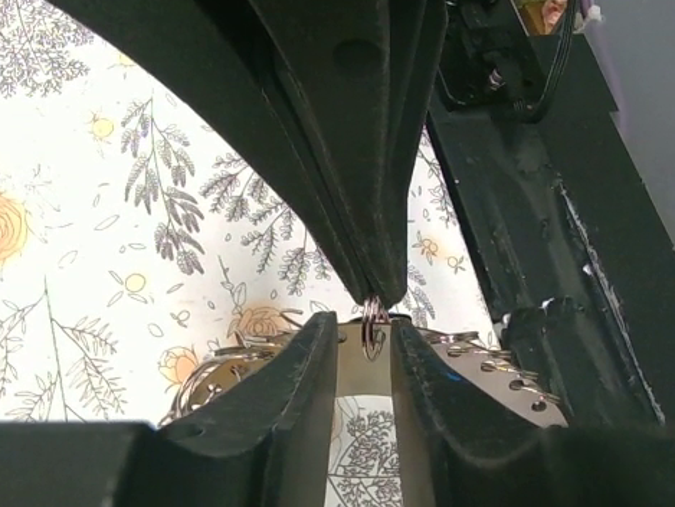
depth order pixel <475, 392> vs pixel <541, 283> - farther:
Pixel <541, 283>
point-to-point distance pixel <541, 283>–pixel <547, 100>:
10 centimeters
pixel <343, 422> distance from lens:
26 centimeters
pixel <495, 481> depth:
4 centimeters
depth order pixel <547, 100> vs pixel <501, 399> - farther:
Pixel <547, 100>
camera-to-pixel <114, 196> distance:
29 centimeters
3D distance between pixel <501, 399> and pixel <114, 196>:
21 centimeters
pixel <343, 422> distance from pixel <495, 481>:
22 centimeters
